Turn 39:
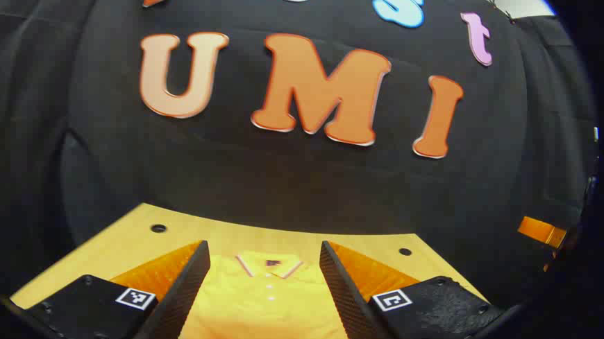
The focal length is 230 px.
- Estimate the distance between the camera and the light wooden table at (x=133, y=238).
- 49cm from the camera.
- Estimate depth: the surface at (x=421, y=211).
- I'd say 66cm.
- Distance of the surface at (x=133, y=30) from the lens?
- It's roughly 47cm from the lens.
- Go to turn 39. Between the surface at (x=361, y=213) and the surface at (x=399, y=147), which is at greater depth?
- The surface at (x=361, y=213) lies farther out.
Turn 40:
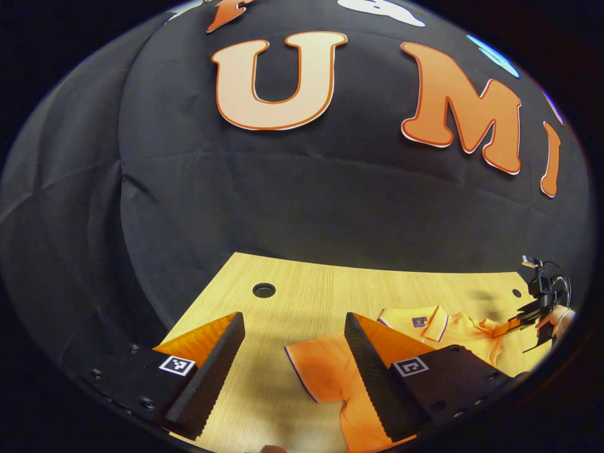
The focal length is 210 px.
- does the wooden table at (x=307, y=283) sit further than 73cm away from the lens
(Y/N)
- N
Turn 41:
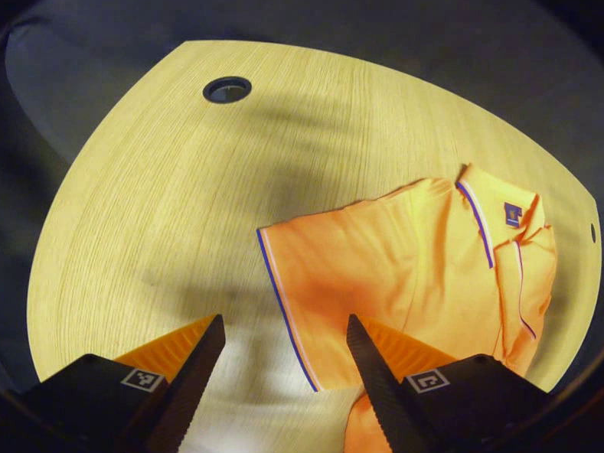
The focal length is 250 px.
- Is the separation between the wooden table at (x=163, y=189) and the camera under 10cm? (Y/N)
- N
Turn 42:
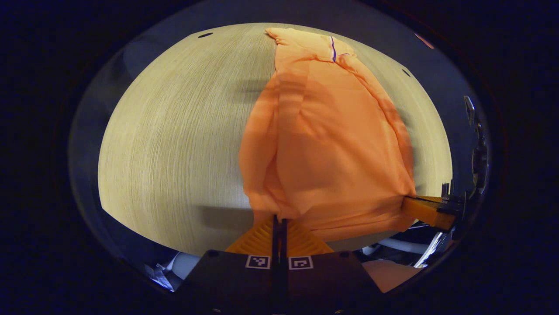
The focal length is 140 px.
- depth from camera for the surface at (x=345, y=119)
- It's roughly 17cm from the lens.
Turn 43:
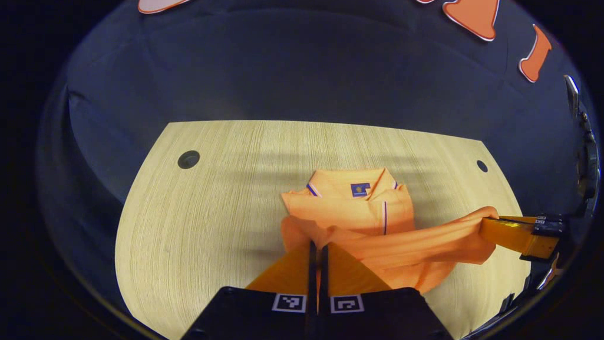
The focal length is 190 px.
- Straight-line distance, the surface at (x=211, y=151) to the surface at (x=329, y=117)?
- ~30cm
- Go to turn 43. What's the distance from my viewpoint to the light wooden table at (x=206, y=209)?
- Somewhere near 32cm.
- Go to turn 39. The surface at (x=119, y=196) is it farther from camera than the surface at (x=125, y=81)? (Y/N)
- Y
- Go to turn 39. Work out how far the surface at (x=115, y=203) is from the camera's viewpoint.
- Somewhere near 64cm.
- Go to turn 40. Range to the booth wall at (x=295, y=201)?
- Its depth is about 48cm.
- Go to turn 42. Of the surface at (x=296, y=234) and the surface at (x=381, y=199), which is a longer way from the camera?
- Farther: the surface at (x=381, y=199)
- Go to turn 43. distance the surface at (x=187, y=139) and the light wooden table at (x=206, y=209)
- My estimate is 25cm.
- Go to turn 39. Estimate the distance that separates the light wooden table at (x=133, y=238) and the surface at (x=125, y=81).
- That's roughly 63cm.
